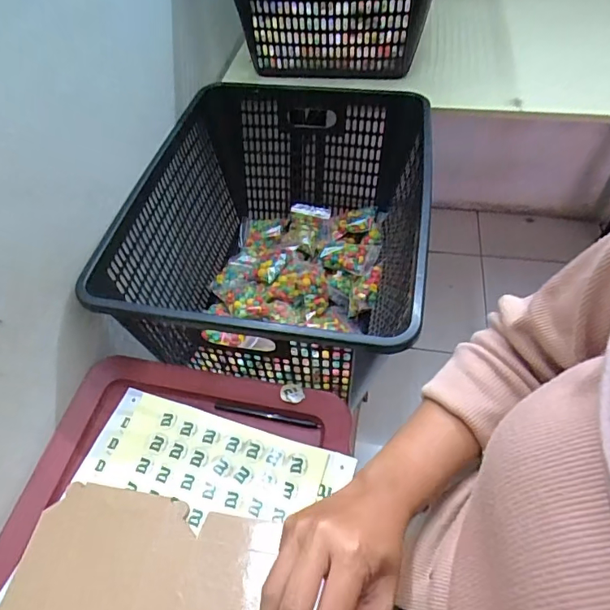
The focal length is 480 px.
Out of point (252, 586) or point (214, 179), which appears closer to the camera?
point (252, 586)

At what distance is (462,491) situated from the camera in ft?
1.153

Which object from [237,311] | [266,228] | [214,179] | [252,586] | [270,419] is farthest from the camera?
[266,228]

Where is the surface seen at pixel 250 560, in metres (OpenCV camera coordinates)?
(-0.058, 0.268, 0.503)

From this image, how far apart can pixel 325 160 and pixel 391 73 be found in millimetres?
200

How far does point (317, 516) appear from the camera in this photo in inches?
11.59

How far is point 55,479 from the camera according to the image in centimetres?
56.8

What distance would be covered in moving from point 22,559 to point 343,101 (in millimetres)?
857

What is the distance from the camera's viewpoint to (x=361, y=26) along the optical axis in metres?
0.854

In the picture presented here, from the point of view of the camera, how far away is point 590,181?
5.901 feet

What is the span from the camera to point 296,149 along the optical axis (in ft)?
3.177

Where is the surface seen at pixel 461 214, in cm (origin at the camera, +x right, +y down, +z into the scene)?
(61.6, -36.3, 191.9)

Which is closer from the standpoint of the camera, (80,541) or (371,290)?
(80,541)

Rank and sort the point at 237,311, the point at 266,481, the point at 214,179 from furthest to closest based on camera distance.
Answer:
the point at 214,179 > the point at 237,311 > the point at 266,481

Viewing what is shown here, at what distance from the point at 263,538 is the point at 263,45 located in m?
0.855

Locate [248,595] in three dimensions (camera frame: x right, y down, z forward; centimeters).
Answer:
(-5.9, 29.7, 49.0)

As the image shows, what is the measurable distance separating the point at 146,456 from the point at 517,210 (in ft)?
5.779

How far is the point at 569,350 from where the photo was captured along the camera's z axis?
1.096ft

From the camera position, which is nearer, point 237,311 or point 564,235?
point 237,311

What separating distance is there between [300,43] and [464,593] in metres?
0.905

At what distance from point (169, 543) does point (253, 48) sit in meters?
0.868

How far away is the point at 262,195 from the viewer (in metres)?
1.054

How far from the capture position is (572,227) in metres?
1.881
